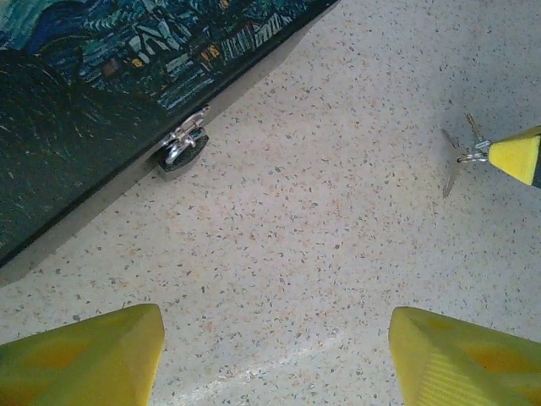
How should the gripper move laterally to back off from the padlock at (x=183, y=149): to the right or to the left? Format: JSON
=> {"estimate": "right"}
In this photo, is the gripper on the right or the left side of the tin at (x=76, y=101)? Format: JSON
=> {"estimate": "right"}
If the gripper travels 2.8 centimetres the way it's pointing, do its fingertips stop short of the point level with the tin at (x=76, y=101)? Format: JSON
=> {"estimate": true}
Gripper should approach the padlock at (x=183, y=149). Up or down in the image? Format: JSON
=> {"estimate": "up"}
